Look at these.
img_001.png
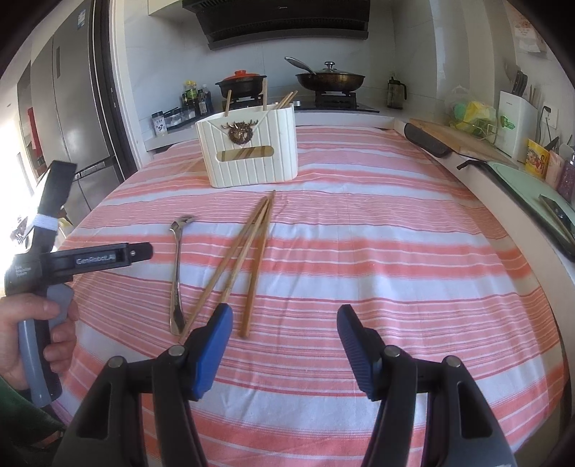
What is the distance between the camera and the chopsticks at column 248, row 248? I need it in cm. About 24 cm.
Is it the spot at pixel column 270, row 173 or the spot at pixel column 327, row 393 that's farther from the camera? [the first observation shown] I'd go with the spot at pixel column 270, row 173.
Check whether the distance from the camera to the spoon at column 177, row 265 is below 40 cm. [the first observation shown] Yes.
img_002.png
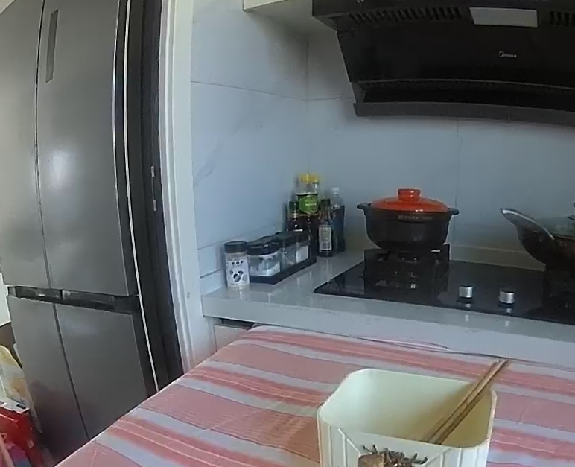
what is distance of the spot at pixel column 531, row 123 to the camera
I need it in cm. 116 cm from the camera.
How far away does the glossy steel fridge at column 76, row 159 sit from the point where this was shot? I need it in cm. Around 116 cm.
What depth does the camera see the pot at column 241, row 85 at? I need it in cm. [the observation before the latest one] 79 cm or so.
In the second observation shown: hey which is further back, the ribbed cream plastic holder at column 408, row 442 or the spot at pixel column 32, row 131 The spot at pixel column 32, row 131, by depth.
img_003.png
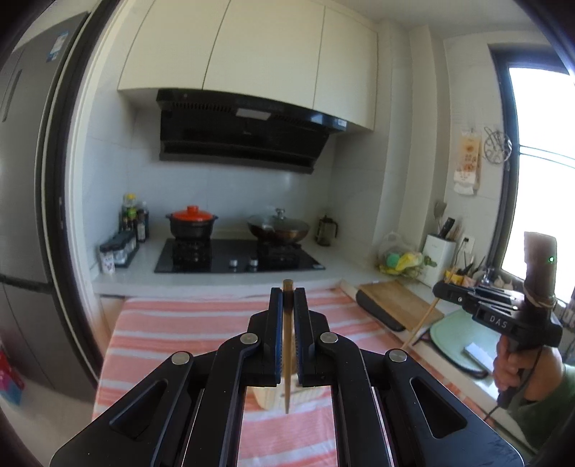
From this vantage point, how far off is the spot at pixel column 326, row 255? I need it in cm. Its depth is about 124 cm.
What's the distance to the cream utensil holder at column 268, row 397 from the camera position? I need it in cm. 35 cm or so.
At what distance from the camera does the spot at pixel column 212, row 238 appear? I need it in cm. Estimated at 122 cm.
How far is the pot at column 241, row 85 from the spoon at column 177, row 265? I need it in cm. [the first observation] Roughly 95 cm in a straight line.
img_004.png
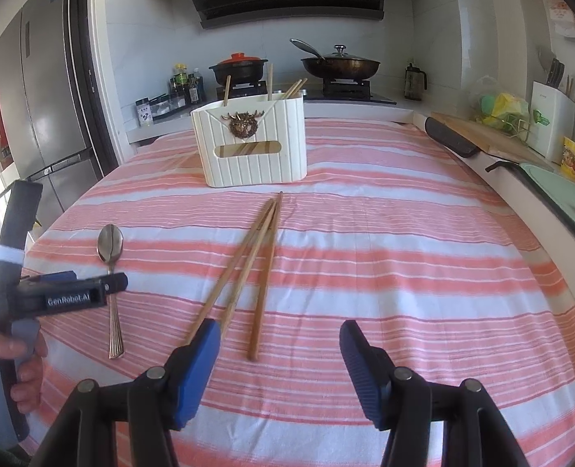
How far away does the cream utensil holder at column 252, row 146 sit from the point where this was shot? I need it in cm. Approximately 34 cm.
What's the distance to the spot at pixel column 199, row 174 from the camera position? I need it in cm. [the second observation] It's 105 cm away.
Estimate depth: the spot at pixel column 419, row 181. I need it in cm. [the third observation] 99 cm or so.
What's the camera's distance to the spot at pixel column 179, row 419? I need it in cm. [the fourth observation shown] Close to 5 cm.
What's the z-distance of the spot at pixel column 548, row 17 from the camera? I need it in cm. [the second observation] About 87 cm.
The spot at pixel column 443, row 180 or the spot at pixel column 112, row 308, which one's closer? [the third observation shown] The spot at pixel column 112, row 308 is the nearer one.
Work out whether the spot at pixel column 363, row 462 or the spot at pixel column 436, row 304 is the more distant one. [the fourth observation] the spot at pixel column 436, row 304
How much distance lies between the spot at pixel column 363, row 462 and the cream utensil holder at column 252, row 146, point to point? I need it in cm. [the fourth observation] Somewhere around 36 cm.
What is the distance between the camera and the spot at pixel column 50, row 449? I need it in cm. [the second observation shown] Roughly 162 cm from the viewpoint.
